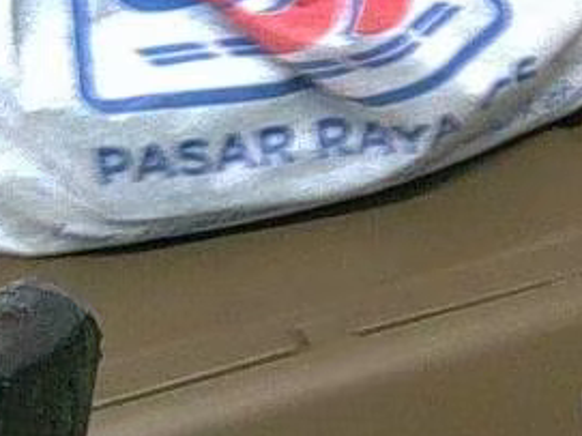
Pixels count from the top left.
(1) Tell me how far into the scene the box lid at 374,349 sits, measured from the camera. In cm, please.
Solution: 25.5 cm
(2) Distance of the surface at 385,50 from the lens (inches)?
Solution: 11.7 in
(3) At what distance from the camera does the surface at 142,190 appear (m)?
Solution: 0.324 m
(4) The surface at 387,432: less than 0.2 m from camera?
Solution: No
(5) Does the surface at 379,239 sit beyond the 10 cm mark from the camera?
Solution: Yes
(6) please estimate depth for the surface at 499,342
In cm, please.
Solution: 25.8 cm
